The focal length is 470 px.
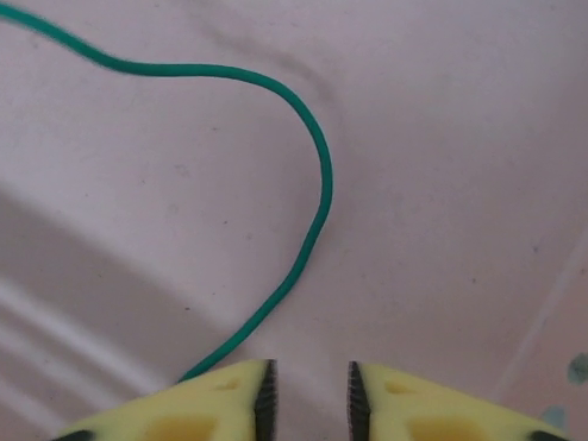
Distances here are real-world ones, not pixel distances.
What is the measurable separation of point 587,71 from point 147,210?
0.135 metres

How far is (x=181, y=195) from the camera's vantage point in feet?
0.431

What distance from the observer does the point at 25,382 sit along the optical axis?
0.129 meters

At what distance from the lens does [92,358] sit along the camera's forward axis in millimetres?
128

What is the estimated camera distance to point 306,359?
0.420ft

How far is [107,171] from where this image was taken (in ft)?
0.431

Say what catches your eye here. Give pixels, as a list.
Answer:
- green cable [324,156]

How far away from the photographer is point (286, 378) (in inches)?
5.02

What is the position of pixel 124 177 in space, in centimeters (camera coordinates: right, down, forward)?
(-4.7, -1.2, 13.1)

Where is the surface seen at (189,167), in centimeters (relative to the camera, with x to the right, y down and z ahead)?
(-2.9, -1.5, 13.2)

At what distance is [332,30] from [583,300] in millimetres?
103

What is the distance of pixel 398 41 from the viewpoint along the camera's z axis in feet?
0.444

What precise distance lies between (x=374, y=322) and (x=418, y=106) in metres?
0.063

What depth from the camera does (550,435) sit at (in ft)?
0.207

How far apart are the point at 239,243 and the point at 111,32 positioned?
0.071m
